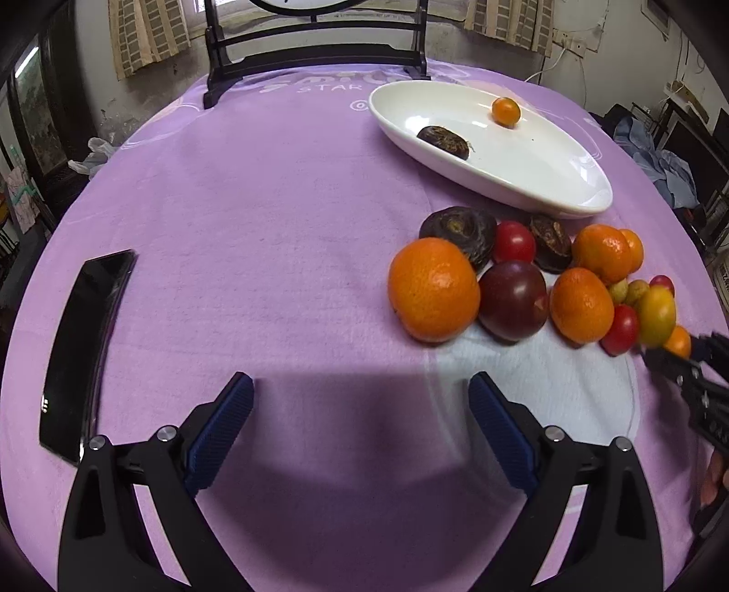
| the big orange seen at [433, 289] est. width | 0.04m |
